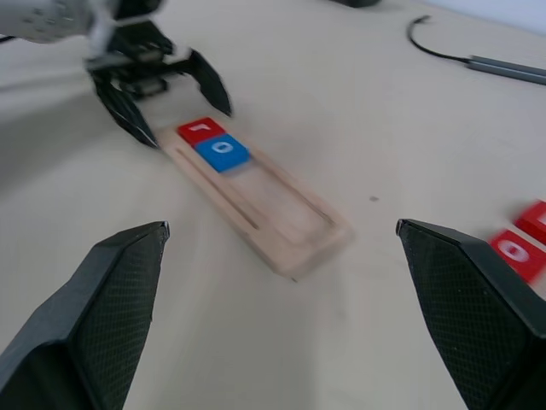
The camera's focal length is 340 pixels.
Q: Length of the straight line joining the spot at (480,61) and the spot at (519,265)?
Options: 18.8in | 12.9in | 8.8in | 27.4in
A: 12.9in
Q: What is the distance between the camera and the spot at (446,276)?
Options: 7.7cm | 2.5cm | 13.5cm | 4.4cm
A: 7.7cm
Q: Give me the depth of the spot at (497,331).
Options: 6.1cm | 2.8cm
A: 6.1cm
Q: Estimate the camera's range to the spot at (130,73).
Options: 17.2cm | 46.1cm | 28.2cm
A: 28.2cm
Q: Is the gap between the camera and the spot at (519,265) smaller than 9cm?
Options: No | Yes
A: No
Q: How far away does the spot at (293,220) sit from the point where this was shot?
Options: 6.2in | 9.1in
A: 9.1in
